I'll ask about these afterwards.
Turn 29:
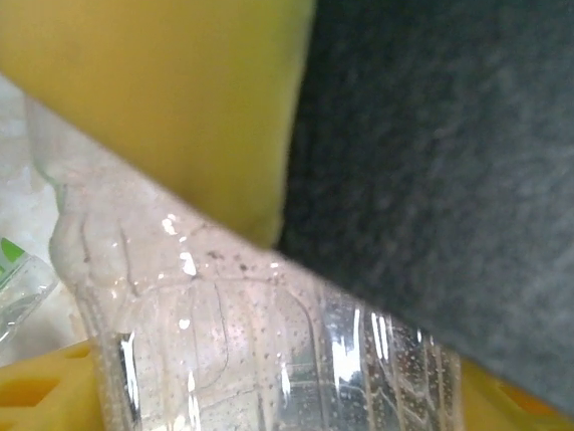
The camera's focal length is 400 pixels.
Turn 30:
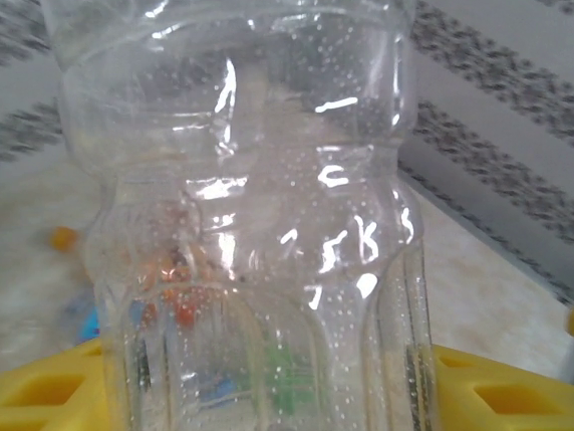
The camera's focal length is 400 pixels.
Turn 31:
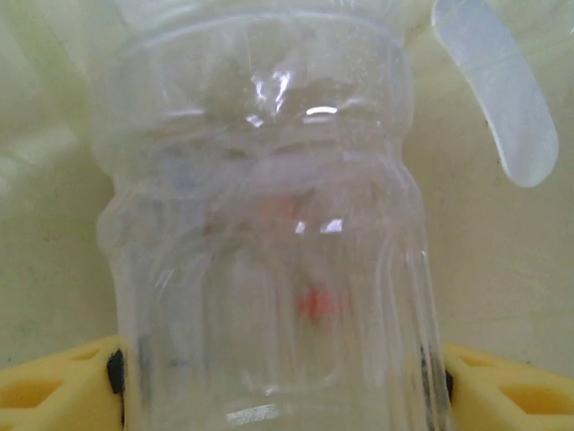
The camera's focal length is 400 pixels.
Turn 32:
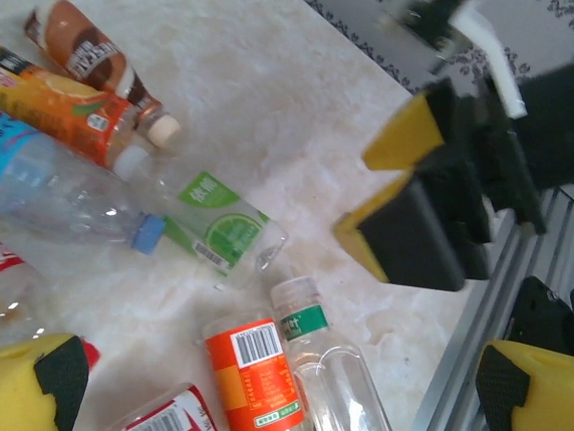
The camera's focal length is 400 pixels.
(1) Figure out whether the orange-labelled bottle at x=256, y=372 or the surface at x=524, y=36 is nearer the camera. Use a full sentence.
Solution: For the surface at x=524, y=36 versus the orange-labelled bottle at x=256, y=372, closer to the camera is the orange-labelled bottle at x=256, y=372.
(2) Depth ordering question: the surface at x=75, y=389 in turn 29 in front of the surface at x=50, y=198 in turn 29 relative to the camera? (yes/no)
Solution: yes
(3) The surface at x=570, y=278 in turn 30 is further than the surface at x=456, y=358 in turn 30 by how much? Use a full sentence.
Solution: The surface at x=570, y=278 in turn 30 sits deeper in the scene than the surface at x=456, y=358 in turn 30, by 57.2 cm.
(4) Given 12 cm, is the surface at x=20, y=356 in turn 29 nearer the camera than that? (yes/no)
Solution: no
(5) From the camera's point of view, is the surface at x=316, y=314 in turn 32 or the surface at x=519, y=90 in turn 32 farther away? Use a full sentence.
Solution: Comparing how far the surface at x=519, y=90 in turn 32 and the surface at x=316, y=314 in turn 32 are from the camera, the farther is the surface at x=316, y=314 in turn 32.
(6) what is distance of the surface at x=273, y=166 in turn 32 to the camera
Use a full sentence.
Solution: The distance between the lens and the surface at x=273, y=166 in turn 32 is 44.4 cm.
